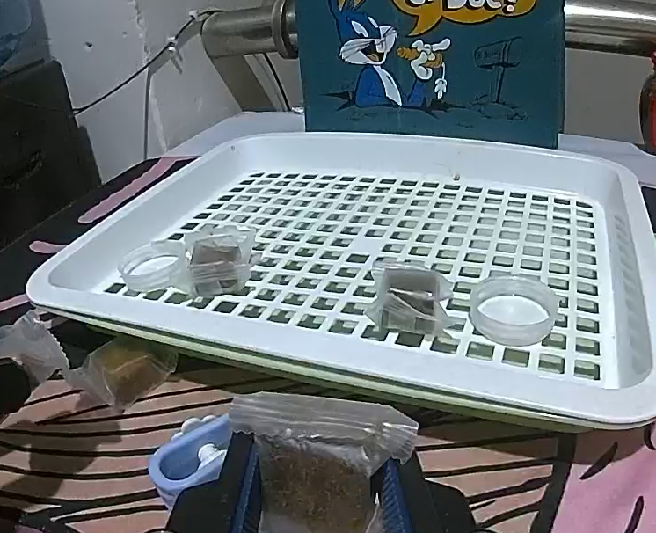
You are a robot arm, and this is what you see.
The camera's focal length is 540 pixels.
More than 29 cm between the camera and the white slotted tray at x=647, y=276?
Nope
If you stretched a string from the point at x=3, y=308 straight to the cartoon tote bag at x=423, y=3, how long would it be? Reply in plain English.
approx 43.5 cm
Of the cartoon tote bag at x=423, y=3 and the point at x=199, y=259, which lies nearer to the camera? Reply in plain English.
It's the point at x=199, y=259.
How much more distant from the viewpoint is the point at x=346, y=174 than the point at x=132, y=273? Reply in plain English.
The point at x=346, y=174 sits 10.1 cm further back.
what is distance of the point at x=323, y=204 to the camera
Reply in plain English.
Roughly 36.8 cm.
